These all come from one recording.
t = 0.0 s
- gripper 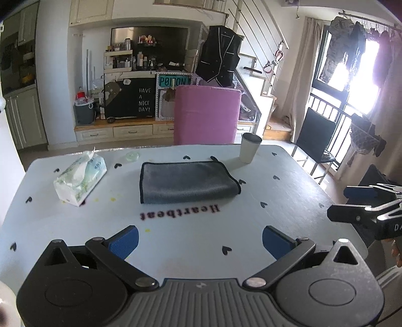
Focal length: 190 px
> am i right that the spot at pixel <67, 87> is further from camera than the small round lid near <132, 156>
Yes.
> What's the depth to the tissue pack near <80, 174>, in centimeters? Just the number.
45.9
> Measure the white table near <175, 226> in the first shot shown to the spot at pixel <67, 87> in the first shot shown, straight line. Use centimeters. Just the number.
207.1
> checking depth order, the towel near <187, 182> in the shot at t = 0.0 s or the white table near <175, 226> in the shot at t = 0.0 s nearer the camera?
white table
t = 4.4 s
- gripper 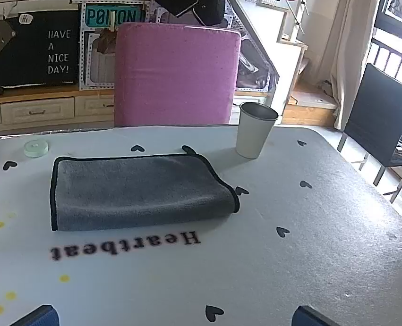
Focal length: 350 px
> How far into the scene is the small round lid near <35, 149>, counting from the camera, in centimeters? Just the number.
62.9
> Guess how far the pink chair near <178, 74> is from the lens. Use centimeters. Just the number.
205.0
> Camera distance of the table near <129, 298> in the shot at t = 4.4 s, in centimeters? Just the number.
41.2
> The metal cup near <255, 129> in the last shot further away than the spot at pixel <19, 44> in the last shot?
No.
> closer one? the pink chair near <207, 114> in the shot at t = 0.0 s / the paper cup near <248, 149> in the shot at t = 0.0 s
paper cup
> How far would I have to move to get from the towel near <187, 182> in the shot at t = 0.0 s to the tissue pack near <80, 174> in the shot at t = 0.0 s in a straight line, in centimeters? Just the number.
32.8
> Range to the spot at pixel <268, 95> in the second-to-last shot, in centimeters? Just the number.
224.4
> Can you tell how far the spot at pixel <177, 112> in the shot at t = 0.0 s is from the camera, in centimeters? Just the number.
189.4
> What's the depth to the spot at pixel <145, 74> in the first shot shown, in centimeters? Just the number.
174.7
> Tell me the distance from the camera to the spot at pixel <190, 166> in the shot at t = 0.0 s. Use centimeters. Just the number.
65.2
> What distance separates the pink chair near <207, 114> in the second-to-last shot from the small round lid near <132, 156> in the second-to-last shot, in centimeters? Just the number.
150.0
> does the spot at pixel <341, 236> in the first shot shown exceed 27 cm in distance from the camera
Yes.
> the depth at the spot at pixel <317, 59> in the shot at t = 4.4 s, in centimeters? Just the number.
317.6
